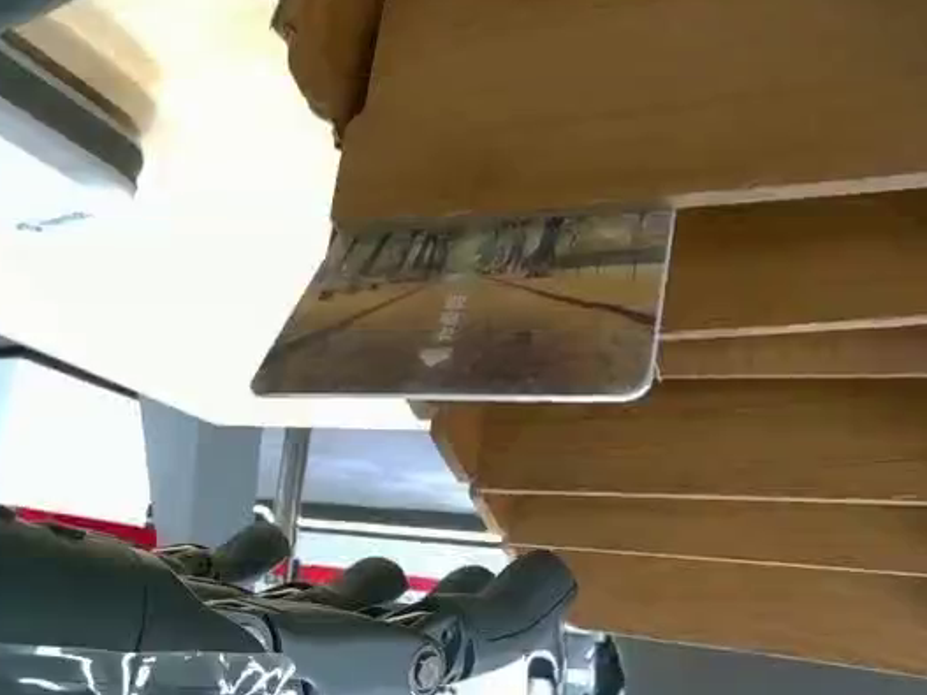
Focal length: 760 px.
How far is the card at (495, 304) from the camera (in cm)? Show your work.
Physical size ≈ 5.3 cm
Endpoints: (298, 304), (660, 304)
Apparent size = 660 − 298 = 362 px
Depth = focal length × physical size / apparent size = 760 × 5.3 / 362 = 11.1 cm
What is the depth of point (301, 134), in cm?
25.4
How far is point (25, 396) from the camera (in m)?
3.387
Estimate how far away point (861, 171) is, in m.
0.098
